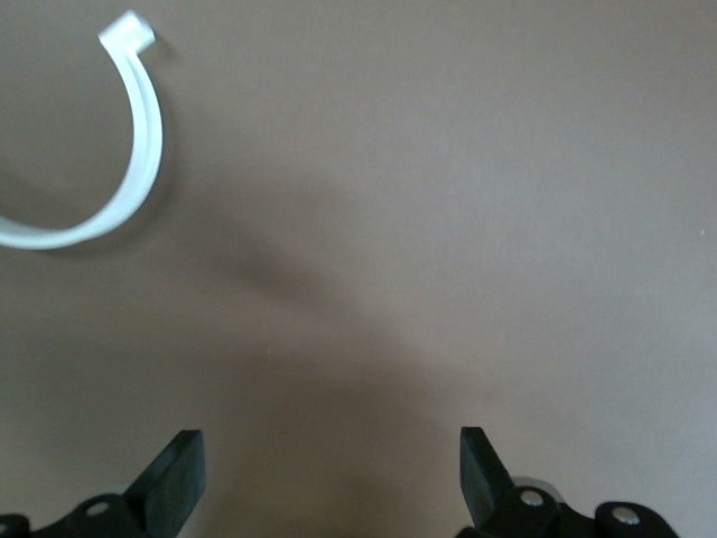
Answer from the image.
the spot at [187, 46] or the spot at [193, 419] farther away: The spot at [193, 419]
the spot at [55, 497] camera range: 351 millimeters
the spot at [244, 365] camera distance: 331 millimeters
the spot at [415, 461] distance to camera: 355 millimeters
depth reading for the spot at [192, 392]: 334 millimeters
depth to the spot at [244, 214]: 304 millimeters
